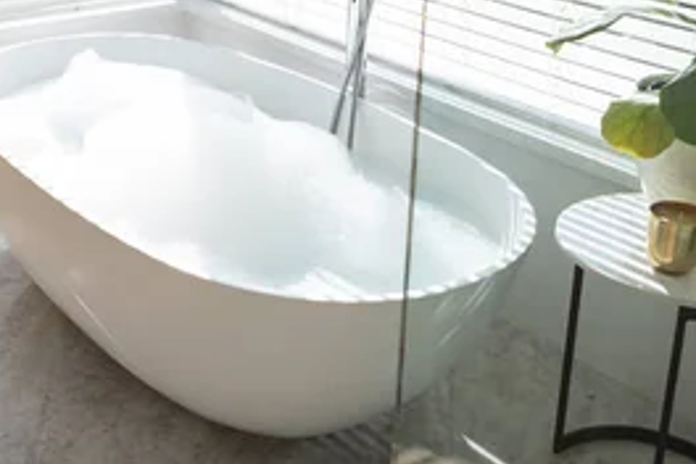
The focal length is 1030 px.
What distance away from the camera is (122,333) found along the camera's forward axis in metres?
2.17

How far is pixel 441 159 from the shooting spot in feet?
6.71

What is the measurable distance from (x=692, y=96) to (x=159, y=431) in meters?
1.29

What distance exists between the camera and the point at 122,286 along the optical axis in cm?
206

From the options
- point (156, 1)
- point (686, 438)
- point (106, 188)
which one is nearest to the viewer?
point (686, 438)

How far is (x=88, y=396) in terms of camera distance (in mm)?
2315

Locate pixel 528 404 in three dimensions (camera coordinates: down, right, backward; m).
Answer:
(0.31, 0.32, -1.95)

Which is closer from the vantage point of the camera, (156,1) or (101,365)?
(101,365)

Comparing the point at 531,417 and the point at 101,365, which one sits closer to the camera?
the point at 531,417

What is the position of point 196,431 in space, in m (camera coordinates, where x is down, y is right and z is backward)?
(0.42, -0.33, -2.23)

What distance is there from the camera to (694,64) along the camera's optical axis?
1.59m

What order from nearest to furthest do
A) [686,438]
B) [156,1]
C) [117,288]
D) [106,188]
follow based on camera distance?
[686,438], [117,288], [106,188], [156,1]

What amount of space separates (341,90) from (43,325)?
0.98 meters

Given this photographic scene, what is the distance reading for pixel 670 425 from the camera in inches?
70.1

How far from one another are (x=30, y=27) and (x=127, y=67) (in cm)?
42

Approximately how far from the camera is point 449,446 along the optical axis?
191 cm

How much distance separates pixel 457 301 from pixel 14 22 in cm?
198

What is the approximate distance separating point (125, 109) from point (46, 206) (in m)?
0.66

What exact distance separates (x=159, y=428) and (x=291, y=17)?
1518 mm

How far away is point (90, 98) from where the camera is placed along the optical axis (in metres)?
2.89

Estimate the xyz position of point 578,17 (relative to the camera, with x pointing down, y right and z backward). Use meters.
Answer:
(-0.40, 0.43, -1.93)

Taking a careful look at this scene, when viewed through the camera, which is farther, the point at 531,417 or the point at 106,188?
the point at 106,188

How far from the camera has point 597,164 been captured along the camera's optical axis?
184cm
